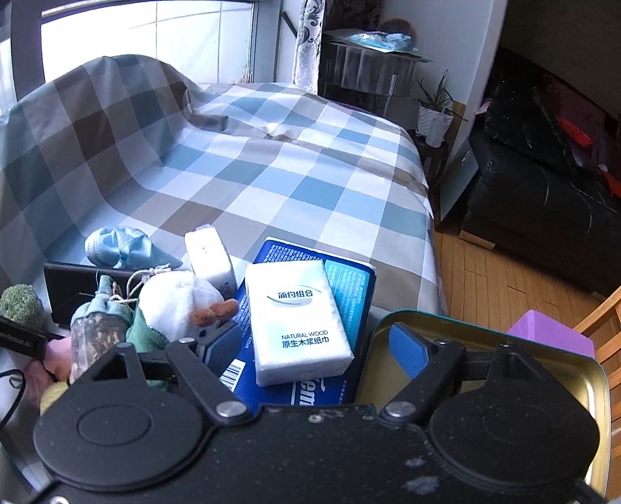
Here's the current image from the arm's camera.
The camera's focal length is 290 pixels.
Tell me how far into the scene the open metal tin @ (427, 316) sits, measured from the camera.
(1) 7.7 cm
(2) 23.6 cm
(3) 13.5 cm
2
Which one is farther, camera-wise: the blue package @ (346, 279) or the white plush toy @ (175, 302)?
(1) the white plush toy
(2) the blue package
2
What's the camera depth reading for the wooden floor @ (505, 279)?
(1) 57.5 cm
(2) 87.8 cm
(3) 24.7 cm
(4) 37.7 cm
2
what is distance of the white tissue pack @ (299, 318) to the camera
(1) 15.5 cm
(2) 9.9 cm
1
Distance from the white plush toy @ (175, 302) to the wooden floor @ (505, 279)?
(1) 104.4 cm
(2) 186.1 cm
1
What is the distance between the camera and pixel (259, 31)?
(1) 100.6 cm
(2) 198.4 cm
1
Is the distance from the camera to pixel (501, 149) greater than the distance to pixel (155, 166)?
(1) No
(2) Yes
2
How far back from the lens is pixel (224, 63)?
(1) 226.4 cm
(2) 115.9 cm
2
